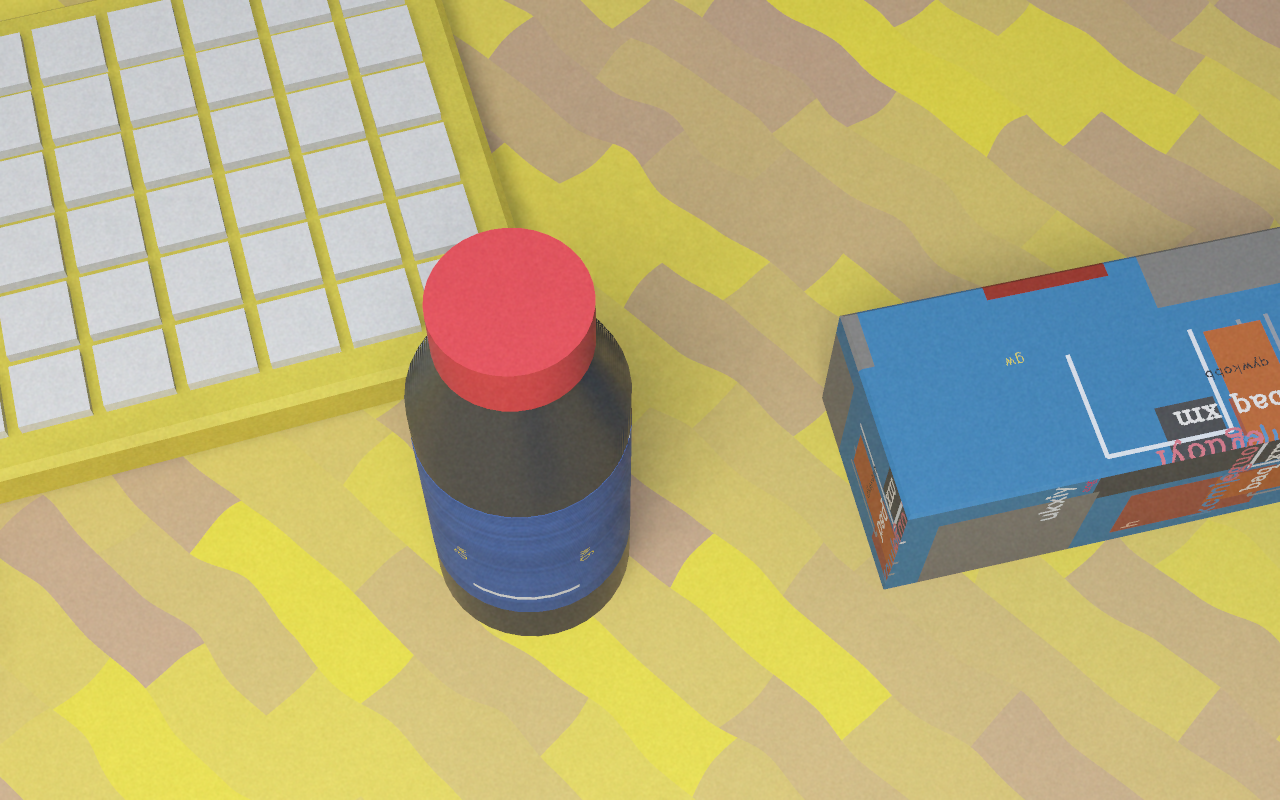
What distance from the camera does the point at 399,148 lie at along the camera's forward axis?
1.448ft

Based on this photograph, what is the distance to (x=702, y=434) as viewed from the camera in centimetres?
42.5

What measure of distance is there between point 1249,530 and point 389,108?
0.745 feet

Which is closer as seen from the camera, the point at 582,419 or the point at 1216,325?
the point at 582,419

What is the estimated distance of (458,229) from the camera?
0.431 m

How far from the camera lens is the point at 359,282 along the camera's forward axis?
42.4 centimetres

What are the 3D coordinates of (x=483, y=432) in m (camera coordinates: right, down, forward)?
(-0.028, 0.006, 0.326)

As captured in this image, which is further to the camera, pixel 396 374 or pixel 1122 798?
pixel 396 374

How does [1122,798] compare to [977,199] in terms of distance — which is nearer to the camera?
[1122,798]

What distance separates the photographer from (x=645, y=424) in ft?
1.399

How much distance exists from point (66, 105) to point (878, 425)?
0.707 feet

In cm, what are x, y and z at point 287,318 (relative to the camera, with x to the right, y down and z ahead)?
(-8.1, -1.9, 41.9)

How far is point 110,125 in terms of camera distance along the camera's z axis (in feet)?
1.455

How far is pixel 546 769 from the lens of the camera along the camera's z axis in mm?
388

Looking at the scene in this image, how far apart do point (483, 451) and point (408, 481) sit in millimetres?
94

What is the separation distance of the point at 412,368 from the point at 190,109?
0.463ft

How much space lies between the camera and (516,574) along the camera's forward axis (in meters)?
0.370

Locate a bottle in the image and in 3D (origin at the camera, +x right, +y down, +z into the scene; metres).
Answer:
[522,433], at (-0.021, 0.006, 0.326)
